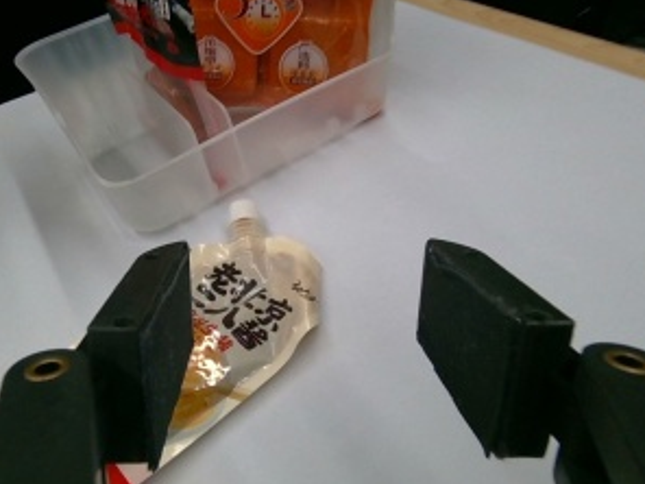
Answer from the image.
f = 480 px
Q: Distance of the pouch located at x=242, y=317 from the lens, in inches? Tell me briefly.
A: Somewhere near 9.3 inches.
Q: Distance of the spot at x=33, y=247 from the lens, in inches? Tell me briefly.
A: Somewhere near 11.7 inches.
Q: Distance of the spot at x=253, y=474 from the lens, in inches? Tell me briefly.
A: Somewhere near 7.7 inches.
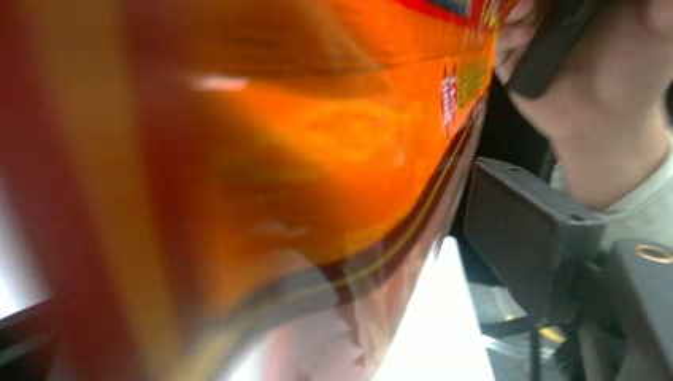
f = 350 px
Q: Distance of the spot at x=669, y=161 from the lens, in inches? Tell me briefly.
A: Somewhere near 9.1 inches.
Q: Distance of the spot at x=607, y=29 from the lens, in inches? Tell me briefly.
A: Somewhere near 7.7 inches.
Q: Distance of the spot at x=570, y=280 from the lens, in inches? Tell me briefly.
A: Somewhere near 2.7 inches.
